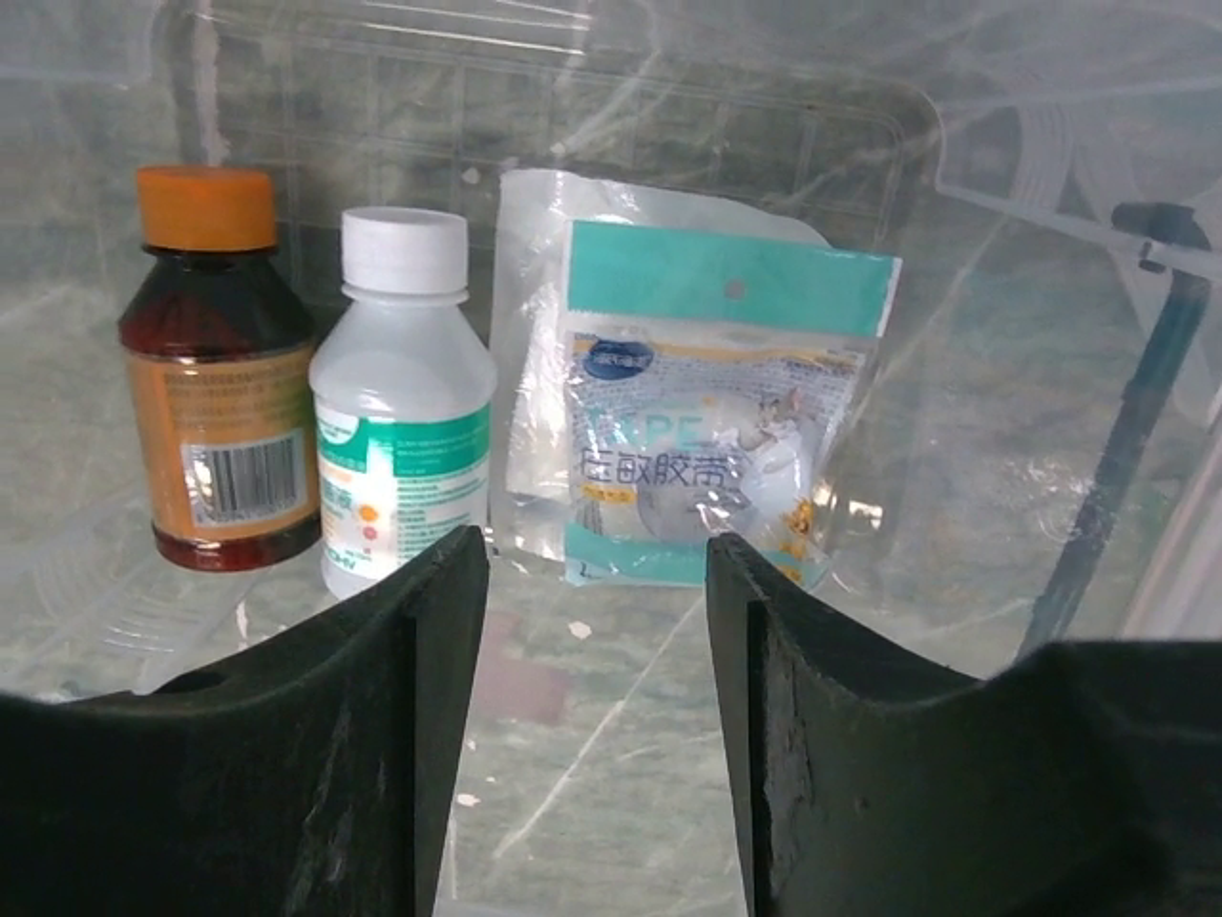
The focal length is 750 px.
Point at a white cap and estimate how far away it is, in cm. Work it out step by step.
Position in the image: (401, 249)
Opposite edges: (342, 251), (466, 251)
Size in pixels = 466 - 342 = 124 px
Real size ≈ 2.8 cm
Distance from the camera = focal length × real size / size in pixels = 750 × 2.8 / 124 = 16.9 cm
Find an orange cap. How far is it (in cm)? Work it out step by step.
Position in the image: (197, 209)
Opposite edges: (206, 167), (206, 251)
Size in pixels = 251 - 167 = 84 px
Real size ≈ 1.9 cm
Distance from the camera = focal length × real size / size in pixels = 750 × 1.9 / 84 = 17.0 cm
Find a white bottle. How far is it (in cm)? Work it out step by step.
Position in the image: (401, 373)
Opposite edges: (315, 405), (492, 393)
Size in pixels = √((492 - 315)² + (405 - 393)²) = 177 px
Real size ≈ 4.2 cm
Distance from the camera = focal length × real size / size in pixels = 750 × 4.2 / 177 = 17.8 cm
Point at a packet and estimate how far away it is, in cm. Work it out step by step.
Position in the image: (718, 352)
Opposite edges: (702, 582), (737, 236)
Size in pixels = √((737 - 702)² + (582 - 236)²) = 348 px
Real size ≈ 8.8 cm
Distance from the camera = focal length × real size / size in pixels = 750 × 8.8 / 348 = 19.0 cm
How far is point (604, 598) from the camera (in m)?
0.25
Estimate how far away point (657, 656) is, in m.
0.25
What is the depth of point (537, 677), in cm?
26.1
